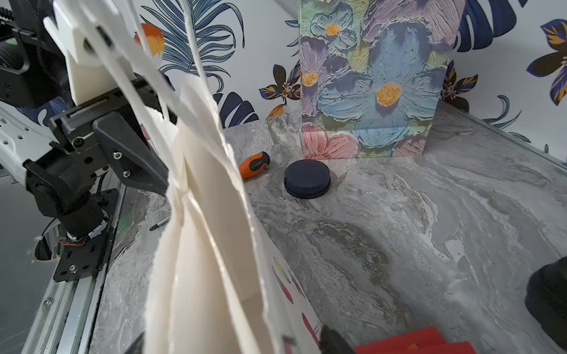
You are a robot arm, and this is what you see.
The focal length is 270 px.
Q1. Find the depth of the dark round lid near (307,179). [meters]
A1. 0.483

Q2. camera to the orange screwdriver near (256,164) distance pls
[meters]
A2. 0.522

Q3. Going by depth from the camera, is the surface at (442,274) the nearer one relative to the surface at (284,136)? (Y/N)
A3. Y.

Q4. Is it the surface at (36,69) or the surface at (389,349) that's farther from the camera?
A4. surface at (389,349)

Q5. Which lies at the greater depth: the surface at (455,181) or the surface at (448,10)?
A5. surface at (455,181)

